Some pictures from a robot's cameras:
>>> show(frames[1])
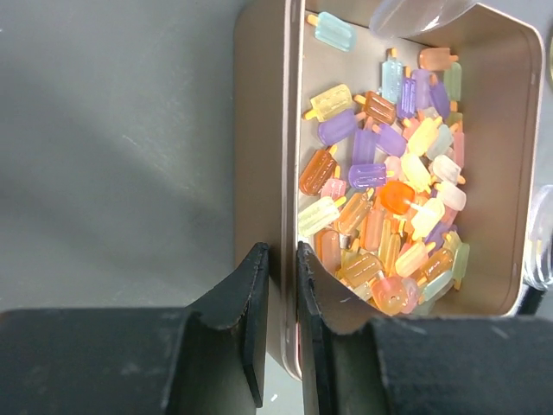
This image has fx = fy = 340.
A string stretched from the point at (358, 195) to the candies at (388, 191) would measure 2.2 cm.
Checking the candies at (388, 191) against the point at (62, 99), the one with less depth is the point at (62, 99).
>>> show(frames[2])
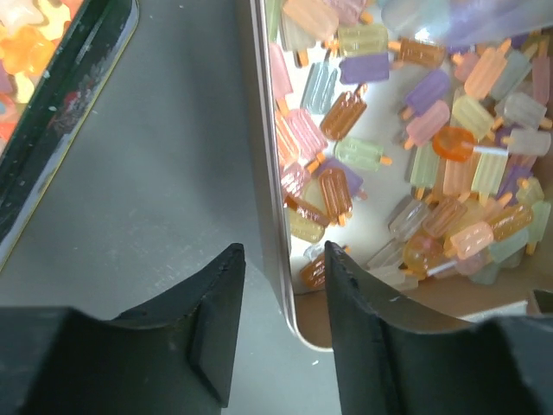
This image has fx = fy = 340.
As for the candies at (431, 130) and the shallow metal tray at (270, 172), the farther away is the candies.
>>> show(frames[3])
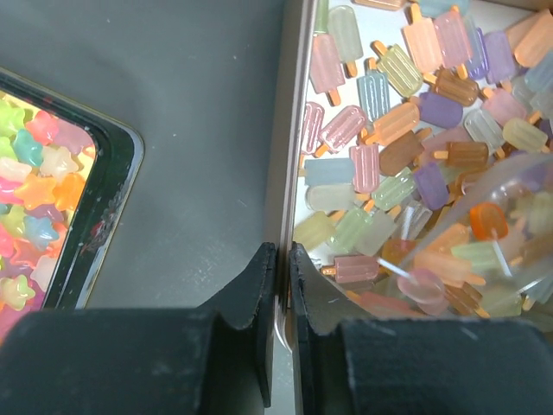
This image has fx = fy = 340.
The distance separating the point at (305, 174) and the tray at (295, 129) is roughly 6.6 cm.
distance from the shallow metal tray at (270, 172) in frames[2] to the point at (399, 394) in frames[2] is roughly 8.8 cm
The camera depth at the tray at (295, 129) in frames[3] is 12.2 cm.
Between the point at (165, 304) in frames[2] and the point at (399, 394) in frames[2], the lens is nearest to the point at (399, 394) in frames[2].
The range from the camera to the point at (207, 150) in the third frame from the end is 16.8 cm.
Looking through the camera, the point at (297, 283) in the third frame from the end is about 12.5 cm away.
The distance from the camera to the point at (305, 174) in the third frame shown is 18.7 cm.
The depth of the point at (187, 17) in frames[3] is 19.0 cm.
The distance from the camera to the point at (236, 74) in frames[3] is 19.7 cm.
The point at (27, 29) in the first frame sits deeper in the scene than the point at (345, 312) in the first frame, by 5.2 cm.
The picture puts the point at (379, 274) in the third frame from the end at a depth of 21.3 cm.
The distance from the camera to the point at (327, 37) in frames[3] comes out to 17.6 cm.
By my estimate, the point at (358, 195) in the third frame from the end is 20.8 cm from the camera.
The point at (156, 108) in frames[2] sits 16.7 cm from the camera.
